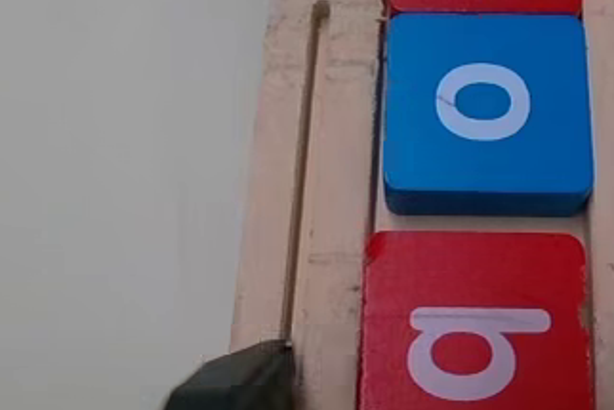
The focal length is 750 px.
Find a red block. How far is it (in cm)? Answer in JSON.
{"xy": [475, 369], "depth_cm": 9.6}
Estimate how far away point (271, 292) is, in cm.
10.8
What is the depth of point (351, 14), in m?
0.121
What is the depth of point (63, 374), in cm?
11.4
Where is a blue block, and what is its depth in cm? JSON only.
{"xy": [487, 113], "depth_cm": 10.6}
